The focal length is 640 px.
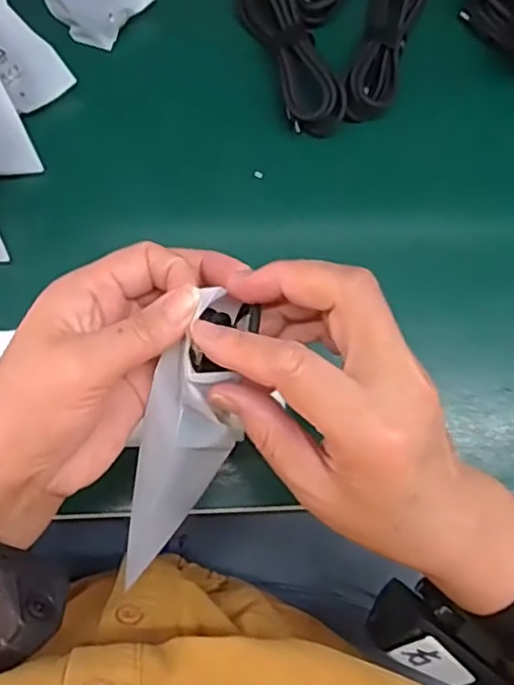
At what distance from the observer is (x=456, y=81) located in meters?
0.428

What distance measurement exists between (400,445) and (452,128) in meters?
0.272

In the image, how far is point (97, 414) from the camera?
0.251 m

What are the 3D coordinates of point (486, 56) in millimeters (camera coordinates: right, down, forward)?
(149, -188, 432)

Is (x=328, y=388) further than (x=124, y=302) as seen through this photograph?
No

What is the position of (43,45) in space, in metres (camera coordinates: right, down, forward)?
(-0.133, -0.184, 0.389)

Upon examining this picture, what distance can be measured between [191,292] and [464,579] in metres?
0.159

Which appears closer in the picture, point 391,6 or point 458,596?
point 458,596

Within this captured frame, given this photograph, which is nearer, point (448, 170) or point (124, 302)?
point (124, 302)

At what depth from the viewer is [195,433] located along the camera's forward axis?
281mm

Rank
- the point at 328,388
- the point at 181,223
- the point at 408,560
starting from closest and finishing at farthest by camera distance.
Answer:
the point at 328,388, the point at 408,560, the point at 181,223

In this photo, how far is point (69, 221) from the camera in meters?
0.406

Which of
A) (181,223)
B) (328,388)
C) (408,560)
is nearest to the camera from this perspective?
(328,388)

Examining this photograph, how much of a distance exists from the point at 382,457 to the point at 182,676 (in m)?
0.104

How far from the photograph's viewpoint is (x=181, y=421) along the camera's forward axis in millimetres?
278

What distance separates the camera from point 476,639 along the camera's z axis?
0.981ft

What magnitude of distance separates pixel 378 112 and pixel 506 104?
0.083 m

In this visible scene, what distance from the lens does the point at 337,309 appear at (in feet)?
0.775

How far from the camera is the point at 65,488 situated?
0.258 m

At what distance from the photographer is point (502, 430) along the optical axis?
0.390m

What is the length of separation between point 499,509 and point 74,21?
380mm

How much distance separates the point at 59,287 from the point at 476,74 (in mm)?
320

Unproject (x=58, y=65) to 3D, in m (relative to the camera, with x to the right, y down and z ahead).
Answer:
(-0.124, -0.173, 0.393)
